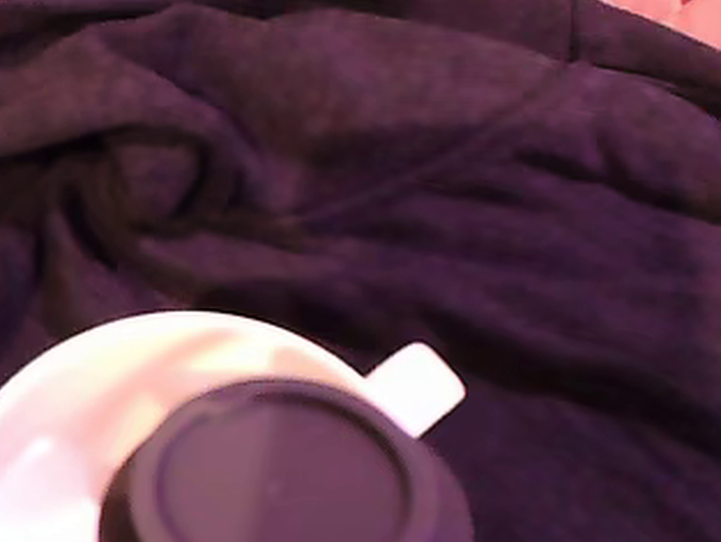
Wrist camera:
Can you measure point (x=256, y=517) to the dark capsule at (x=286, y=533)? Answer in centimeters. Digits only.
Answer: 0.3
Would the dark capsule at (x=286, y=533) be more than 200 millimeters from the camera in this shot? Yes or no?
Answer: no
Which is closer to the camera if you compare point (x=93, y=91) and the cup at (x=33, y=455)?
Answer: cup at (x=33, y=455)
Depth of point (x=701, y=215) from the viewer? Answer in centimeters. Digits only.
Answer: 29.9
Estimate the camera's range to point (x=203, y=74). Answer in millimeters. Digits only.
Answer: 245
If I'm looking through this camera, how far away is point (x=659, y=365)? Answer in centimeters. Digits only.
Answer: 26.6
